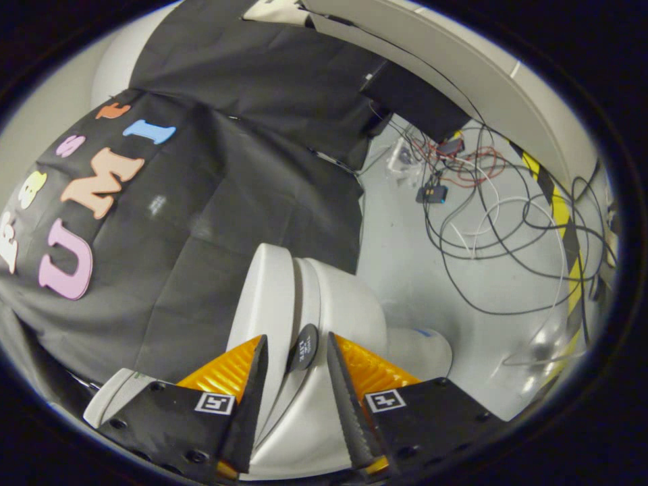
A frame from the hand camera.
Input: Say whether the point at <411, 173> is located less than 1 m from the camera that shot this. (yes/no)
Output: yes
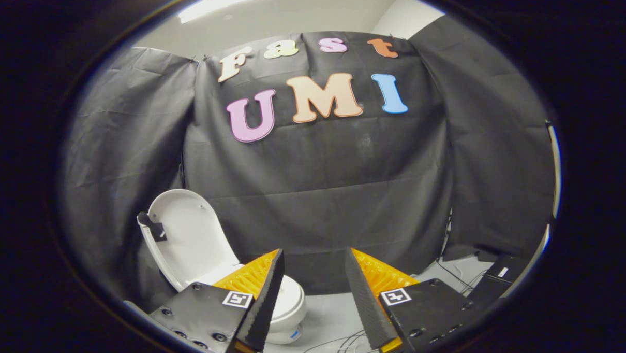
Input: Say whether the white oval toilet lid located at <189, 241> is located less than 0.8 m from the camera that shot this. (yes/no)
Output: yes
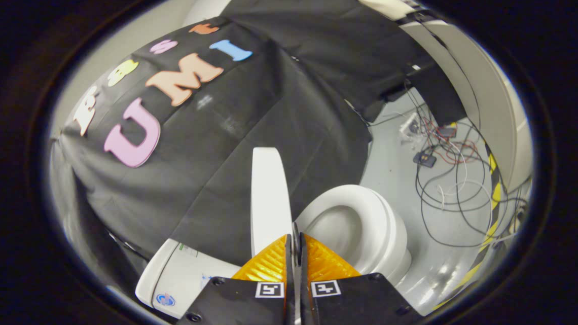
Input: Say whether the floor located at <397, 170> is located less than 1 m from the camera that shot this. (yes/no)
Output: yes
